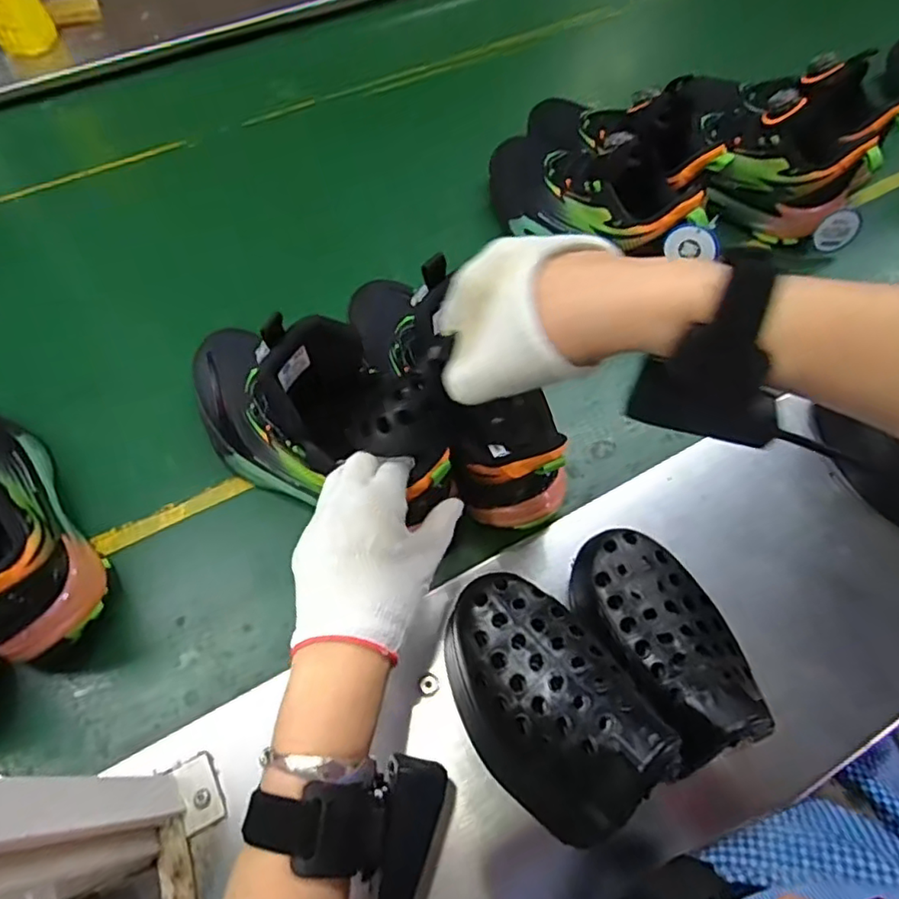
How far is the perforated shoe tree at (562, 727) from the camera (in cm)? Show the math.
Edges: (457, 598), (646, 798)
True size across the line of sight ≈ 16.0 cm
Apparent size = √((646 − 457)² + (798 − 598)²) = 275 px
Focal length ≈ 600 px
Distance = focal length × true size ÷ apparent size = 600 × 16.0 ÷ 275 = 34.9 cm
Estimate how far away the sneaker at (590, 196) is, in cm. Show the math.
Edges: (489, 188), (706, 203)
True size across the line of sight ≈ 21.9 cm
Apparent size = √((706 − 489)² + (203 − 188)²) = 218 px
Distance = focal length × true size ÷ apparent size = 600 × 21.9 ÷ 218 = 60.3 cm
